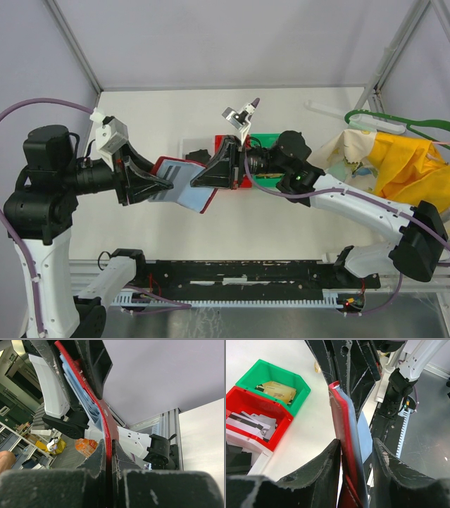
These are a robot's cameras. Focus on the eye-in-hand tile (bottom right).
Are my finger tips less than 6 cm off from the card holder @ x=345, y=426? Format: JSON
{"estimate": true}
